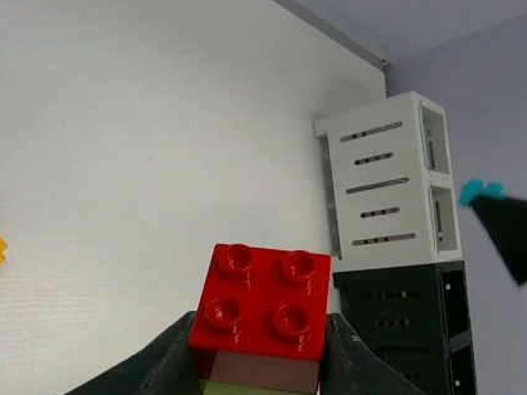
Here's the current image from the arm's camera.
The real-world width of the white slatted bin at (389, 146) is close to 14.0 centimeters.
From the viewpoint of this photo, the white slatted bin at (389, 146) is 54.5 centimeters away.
